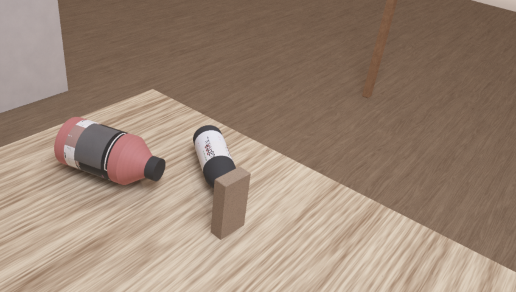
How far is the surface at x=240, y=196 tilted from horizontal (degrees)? 90
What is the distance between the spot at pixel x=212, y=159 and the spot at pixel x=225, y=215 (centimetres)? 10.5
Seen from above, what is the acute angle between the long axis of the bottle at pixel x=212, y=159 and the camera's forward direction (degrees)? 21
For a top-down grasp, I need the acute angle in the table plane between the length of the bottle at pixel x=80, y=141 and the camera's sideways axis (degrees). 21
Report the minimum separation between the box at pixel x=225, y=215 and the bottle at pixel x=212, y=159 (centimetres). 2.2
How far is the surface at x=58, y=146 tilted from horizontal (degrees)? 73
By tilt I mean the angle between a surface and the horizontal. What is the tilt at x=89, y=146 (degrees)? 51
